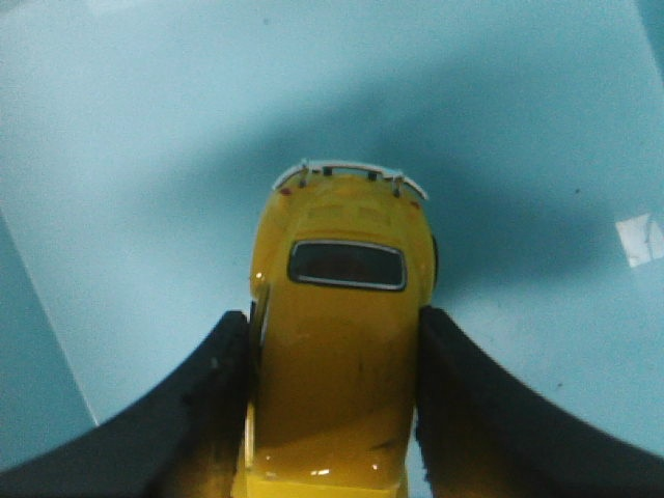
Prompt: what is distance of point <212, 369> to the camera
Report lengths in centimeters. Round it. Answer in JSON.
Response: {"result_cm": 8}

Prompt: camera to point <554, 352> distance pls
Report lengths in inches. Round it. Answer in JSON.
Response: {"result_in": 6}

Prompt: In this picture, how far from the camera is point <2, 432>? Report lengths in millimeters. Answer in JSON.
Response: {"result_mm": 157}

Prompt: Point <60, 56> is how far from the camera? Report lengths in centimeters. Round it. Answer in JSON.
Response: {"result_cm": 17}

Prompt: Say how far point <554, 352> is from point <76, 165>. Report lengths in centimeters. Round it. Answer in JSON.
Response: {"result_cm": 17}

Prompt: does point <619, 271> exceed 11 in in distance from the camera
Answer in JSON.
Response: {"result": false}

